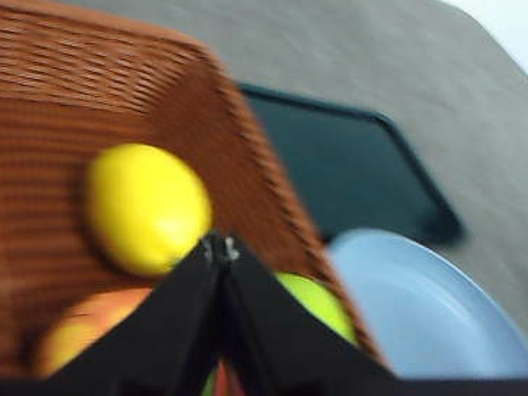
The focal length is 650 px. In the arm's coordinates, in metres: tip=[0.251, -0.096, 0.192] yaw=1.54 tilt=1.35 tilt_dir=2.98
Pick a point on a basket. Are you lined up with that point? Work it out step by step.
Basket: pixel (22, 137)
Spot straight below the gripper: below the image
Error right in the image ≈ -0.039 m
Error up in the image ≈ 0.211 m
Image right, in the arm's axes = (cos(yaw), sin(yaw)) = (cos(1.54), sin(1.54)) = (0.031, 1.000)
Image up, in the arm's axes = (-sin(yaw), cos(yaw)) = (-1.000, 0.031)
Move = error right * image right + error up * image up = -0.039 * (0.031, 1.000) + 0.211 * (-1.000, 0.031) = (-0.212, -0.032) m
Goal = tip + move = (0.251, -0.096) + (-0.212, -0.032) = (0.039, -0.128) m
Length of the move = sqrt((-0.212)^2 + (-0.032)^2) = 0.214 m
Lined up (within 0.02 m)? 0.214 >= 0.02, so no
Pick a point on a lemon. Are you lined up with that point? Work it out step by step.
Lemon: pixel (148, 207)
Spot straight below the gripper: below the image
Error right in the image ≈ 0.029 m
Error up in the image ≈ 0.145 m
Image right, in the arm's axes = (cos(yaw), sin(yaw)) = (cos(1.54), sin(1.54)) = (0.031, 1.000)
Image up, in the arm's axes = (-sin(yaw), cos(yaw)) = (-1.000, 0.031)
Move = error right * image right + error up * image up = 0.029 * (0.031, 1.000) + 0.145 * (-1.000, 0.031) = (-0.144, 0.033) m
Goal = tip + move = (0.251, -0.096) + (-0.144, 0.033) = (0.107, -0.063) m
Length of the move = sqrt((-0.144)^2 + 0.033^2) = 0.148 m
Lined up (within 0.02 m)? 0.148 >= 0.02, so no
